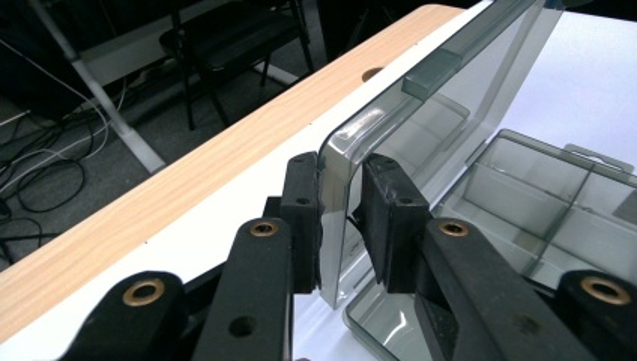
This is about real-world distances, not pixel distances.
The Euclidean distance from the spot at pixel [50, 63] to the spot at pixel [547, 44] measures 68.4 inches.
Relative to the camera, the spot at pixel [547, 44] sits at a depth of 16.1 inches.
The spot at pixel [191, 176] lies at roughly 14.1 inches from the camera.
Weighing the spot at pixel [50, 63] against the spot at pixel [525, 197] for camera distance, the nearer is the spot at pixel [525, 197].
Seen from the camera, the spot at pixel [190, 130] lies at a depth of 58.8 inches.
The estimated depth of the spot at pixel [202, 104] from the camera is 63.8 inches.
The spot at pixel [202, 104] lies at a distance from the spot at pixel [51, 310] of about 59.1 inches.
